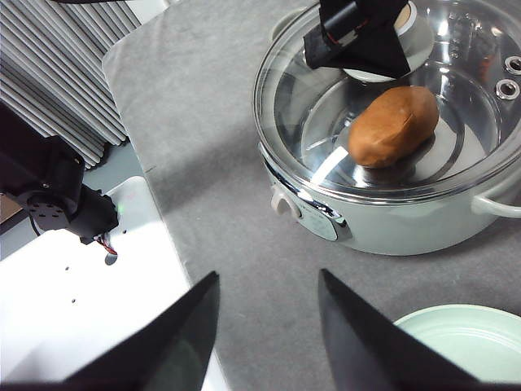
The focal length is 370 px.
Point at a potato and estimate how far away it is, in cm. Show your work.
Location: (399, 121)
Endpoints: (354, 161), (430, 93)
Apparent span = sqrt((430 - 354)^2 + (161 - 93)^2) = 102 px
Real span ≈ 9.1 cm
Depth = focal length * real span / apparent span = 370 * 9.1 / 102 = 33.0 cm
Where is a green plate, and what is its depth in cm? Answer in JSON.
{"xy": [478, 337], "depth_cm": 31.6}
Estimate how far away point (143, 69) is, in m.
0.65
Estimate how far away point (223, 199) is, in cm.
47.3
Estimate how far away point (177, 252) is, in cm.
45.9
